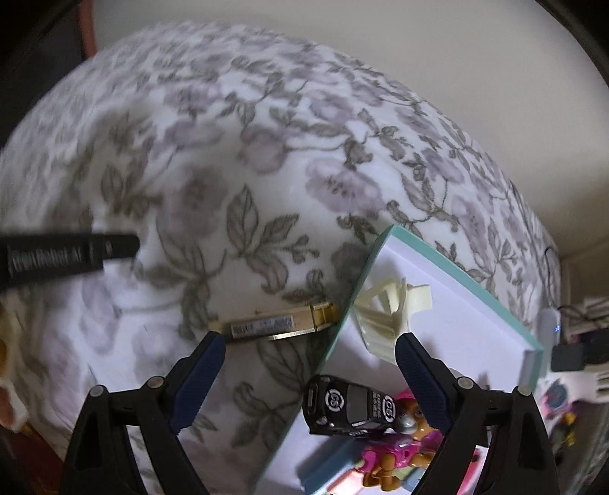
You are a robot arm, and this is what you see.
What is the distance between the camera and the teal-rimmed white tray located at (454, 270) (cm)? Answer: 16.9 cm.
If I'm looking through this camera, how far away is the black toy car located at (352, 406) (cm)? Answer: 10.7 cm.
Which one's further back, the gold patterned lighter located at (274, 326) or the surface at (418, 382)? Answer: The gold patterned lighter located at (274, 326).
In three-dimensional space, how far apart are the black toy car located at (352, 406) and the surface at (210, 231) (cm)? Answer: 14.8 cm.
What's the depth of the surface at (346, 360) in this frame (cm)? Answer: 15.7 cm.
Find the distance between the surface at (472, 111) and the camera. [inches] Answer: 10.5 in.
